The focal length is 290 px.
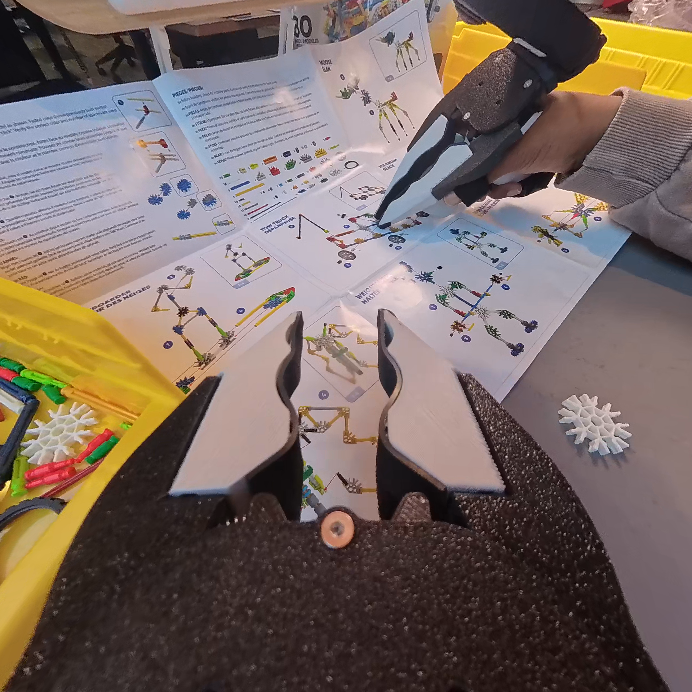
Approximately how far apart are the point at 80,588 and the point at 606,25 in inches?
30.22

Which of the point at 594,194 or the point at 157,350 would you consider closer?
the point at 157,350

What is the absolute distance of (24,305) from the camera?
4.63 inches

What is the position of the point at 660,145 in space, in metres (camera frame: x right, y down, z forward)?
(0.254, -0.162, 0.234)

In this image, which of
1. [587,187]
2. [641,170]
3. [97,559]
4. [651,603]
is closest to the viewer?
[97,559]

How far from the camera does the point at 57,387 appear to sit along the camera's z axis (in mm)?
197

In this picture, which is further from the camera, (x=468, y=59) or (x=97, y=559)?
(x=468, y=59)

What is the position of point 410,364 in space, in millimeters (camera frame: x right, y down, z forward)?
(22, 7, 100)

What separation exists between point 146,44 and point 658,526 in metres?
2.13

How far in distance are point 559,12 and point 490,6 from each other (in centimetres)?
4.7

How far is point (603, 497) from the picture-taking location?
16.3cm

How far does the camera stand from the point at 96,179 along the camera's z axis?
24.1cm

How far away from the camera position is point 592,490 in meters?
0.17

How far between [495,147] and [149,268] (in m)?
0.31

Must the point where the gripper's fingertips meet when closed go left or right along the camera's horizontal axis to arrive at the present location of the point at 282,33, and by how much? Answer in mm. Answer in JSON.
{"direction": "left", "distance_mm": 71}

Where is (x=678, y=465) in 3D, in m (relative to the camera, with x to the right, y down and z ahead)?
(0.198, 0.071, 0.173)

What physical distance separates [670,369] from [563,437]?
10.9 centimetres

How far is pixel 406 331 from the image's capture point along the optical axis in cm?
11.8

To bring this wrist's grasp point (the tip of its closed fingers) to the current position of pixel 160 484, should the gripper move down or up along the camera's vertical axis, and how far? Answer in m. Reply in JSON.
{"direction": "down", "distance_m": 0.045}

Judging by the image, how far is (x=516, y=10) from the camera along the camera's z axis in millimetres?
174

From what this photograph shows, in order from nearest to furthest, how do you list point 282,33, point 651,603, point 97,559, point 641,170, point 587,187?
1. point 97,559
2. point 651,603
3. point 641,170
4. point 587,187
5. point 282,33

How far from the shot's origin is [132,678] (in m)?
0.04

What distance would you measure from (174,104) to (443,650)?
1.295 feet

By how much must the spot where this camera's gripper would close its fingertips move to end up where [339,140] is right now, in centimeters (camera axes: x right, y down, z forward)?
(-0.8, -25.0, 22.0)

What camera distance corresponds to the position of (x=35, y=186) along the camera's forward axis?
0.22 m

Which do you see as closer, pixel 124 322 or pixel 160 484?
pixel 160 484

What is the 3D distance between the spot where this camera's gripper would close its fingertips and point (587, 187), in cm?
29.6
